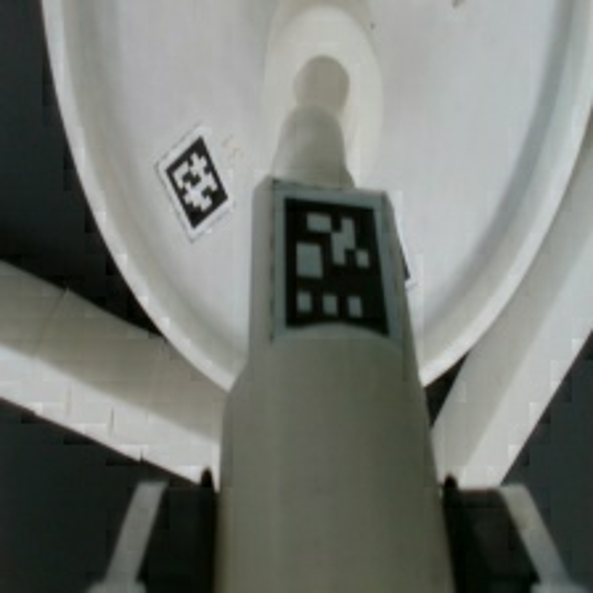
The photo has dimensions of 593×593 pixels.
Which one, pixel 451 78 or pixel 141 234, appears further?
pixel 141 234

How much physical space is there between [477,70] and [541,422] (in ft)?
0.428

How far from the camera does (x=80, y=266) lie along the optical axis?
0.207 metres

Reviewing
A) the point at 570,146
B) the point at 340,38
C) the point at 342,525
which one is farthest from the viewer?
the point at 570,146

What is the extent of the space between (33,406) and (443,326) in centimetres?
19.7

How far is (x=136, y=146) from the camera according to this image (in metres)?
0.179

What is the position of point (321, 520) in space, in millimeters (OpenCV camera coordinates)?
(3, 20, 65)

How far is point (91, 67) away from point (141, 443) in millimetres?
100

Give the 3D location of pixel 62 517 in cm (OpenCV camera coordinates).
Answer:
(-15.6, 8.3, 27.4)

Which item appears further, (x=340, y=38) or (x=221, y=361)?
(x=221, y=361)

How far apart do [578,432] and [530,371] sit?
75 mm

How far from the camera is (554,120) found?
169mm

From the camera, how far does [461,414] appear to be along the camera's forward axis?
0.720 ft

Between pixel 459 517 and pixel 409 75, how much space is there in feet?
0.375

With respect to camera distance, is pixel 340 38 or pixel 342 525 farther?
pixel 340 38

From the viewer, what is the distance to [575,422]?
0.766ft

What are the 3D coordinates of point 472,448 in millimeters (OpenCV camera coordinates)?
(86, 44, 211)

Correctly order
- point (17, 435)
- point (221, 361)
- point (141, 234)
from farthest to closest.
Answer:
point (17, 435) > point (221, 361) > point (141, 234)

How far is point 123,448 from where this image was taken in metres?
0.205

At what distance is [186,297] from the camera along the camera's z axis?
203 mm

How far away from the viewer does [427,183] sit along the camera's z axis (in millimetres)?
183

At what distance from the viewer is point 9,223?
0.199m

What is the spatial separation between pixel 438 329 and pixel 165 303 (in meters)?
0.132
